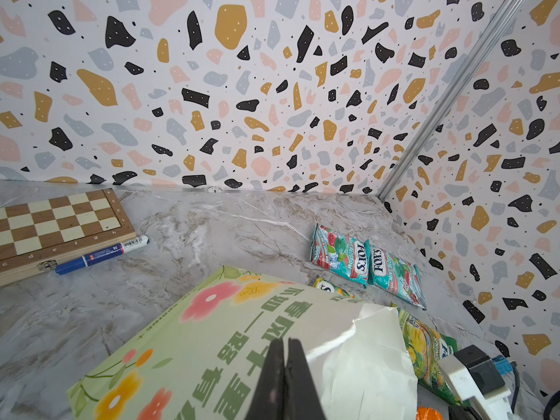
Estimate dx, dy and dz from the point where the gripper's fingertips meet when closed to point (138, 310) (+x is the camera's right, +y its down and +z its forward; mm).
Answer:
(-224, 92, 278)

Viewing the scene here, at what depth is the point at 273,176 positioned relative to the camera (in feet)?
2.264

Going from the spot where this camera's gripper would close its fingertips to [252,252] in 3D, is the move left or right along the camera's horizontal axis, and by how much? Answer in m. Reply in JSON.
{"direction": "left", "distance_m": 0.061}

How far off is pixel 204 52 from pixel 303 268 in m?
0.445

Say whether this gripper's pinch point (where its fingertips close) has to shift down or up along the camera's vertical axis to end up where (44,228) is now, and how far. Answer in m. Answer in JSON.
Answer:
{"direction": "up", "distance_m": 0.027}

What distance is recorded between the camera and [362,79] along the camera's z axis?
0.584m

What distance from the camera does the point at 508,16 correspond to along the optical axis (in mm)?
564

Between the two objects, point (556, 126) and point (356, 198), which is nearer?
point (556, 126)

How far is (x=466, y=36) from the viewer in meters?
0.593

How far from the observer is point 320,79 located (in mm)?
552

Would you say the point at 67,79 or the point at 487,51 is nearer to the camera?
the point at 67,79

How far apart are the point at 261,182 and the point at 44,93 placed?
0.450 m

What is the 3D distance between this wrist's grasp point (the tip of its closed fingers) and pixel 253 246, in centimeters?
43.8

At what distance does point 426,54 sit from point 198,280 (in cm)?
72.3

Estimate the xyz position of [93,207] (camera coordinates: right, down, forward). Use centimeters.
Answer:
(-33.7, -0.3, 44.1)

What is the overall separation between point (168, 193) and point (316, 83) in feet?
1.374

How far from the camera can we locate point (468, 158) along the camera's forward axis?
2.139 ft

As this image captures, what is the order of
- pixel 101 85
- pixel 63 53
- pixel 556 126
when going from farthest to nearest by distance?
1. pixel 556 126
2. pixel 101 85
3. pixel 63 53

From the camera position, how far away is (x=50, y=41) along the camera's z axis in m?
0.384

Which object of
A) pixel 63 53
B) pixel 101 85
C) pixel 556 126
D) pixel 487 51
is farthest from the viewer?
pixel 487 51

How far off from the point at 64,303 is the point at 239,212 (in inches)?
13.46

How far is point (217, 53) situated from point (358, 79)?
1.086 feet

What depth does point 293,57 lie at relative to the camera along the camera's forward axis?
1.658ft

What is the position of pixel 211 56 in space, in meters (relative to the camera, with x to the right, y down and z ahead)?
(-0.127, -0.267, 0.460)

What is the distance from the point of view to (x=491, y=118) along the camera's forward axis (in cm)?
60.8

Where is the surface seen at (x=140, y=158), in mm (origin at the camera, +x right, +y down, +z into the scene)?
(-309, -105, 542)

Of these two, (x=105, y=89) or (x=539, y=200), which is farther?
(x=539, y=200)
